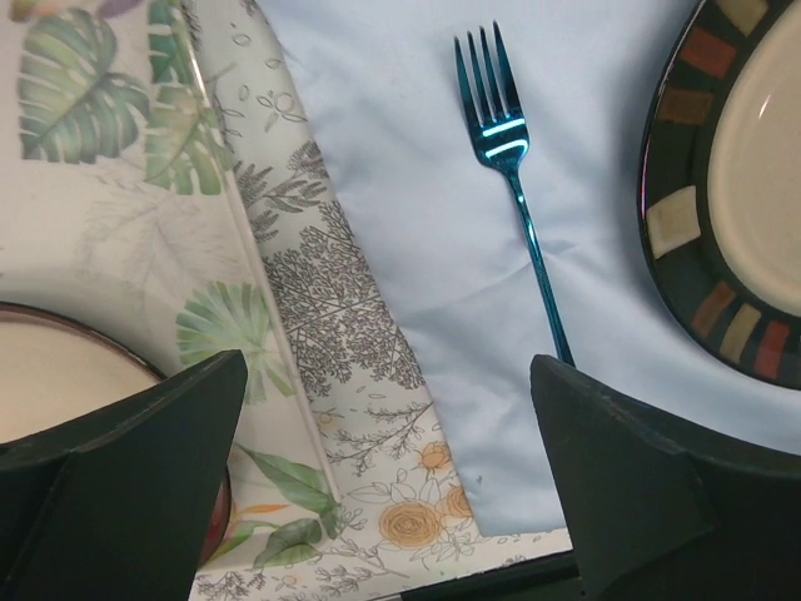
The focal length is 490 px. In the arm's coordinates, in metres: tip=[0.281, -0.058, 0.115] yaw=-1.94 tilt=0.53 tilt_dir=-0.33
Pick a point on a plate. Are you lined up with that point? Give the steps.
Plate: at (721, 147)
Going straight down, the gripper lands at: (392, 280)
Error right in the picture ≈ 0.134 m
Error up in the picture ≈ 0.061 m
Picture right, in the arm's axes = (cos(yaw), sin(yaw)) = (cos(-1.94), sin(-1.94)) = (-0.361, -0.933)
Picture up, in the arm's axes = (-sin(yaw), cos(yaw)) = (0.933, -0.361)
Move = error right × picture right + error up × picture up = 0.134 × (-0.361, -0.933) + 0.061 × (0.933, -0.361) = (0.009, -0.147) m
Target = tip + move = (0.281, -0.058) + (0.009, -0.147) = (0.290, -0.205) m
Length of the move = √(0.009² + (-0.147)²) = 0.147 m
Lined up (within 0.02 m)? 0.147 ≥ 0.02, so no
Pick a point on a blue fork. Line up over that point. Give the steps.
Blue fork: at (496, 125)
Going straight down, the gripper lands at: (392, 280)
Error right in the picture ≈ 0.043 m
Error up in the picture ≈ 0.068 m
Picture right, in the arm's axes = (cos(yaw), sin(yaw)) = (cos(-1.94), sin(-1.94)) = (-0.361, -0.933)
Picture up, in the arm's axes = (-sin(yaw), cos(yaw)) = (0.933, -0.361)
Move = error right × picture right + error up × picture up = 0.043 × (-0.361, -0.933) + 0.068 × (0.933, -0.361) = (0.048, -0.065) m
Target = tip + move = (0.281, -0.058) + (0.048, -0.065) = (0.329, -0.123) m
Length of the move = √(0.048² + (-0.065)²) = 0.081 m
Lined up before moving (within 0.02 m)? 0.081 ≥ 0.02, so no
